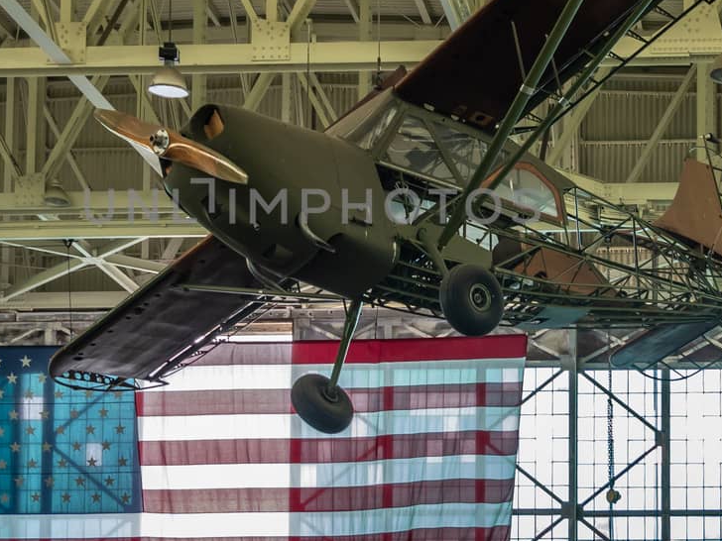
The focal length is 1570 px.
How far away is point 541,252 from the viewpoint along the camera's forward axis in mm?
14091

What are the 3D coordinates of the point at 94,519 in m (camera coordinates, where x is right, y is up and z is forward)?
(-4.21, -3.94, 24.91)

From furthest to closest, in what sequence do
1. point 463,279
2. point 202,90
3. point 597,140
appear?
point 597,140 > point 202,90 > point 463,279

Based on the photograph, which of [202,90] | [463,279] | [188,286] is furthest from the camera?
[202,90]

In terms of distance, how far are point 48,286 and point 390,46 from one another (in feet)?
55.2

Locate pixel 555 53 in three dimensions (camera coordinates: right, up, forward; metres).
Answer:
(1.37, 1.53, 11.07)

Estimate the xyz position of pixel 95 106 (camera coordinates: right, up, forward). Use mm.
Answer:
(-2363, 1461, 13894)

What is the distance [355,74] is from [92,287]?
698 cm

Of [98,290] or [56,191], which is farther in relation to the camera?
[98,290]

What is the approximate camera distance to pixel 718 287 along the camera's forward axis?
16.9m

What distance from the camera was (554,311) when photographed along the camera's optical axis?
1351 cm

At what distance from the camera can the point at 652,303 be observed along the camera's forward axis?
14.5 metres

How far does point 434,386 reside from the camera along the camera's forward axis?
2440 centimetres

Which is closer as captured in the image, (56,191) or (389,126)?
(389,126)

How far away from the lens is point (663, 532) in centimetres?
2889

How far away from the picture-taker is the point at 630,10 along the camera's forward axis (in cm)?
1099

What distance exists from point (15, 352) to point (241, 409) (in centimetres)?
375

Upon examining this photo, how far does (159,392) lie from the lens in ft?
81.5

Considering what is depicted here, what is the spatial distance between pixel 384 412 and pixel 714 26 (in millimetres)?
11166

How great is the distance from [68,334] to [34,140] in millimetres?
7952

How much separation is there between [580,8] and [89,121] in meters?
18.6

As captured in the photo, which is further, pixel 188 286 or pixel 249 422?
pixel 249 422

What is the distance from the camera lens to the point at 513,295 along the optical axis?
12780 mm
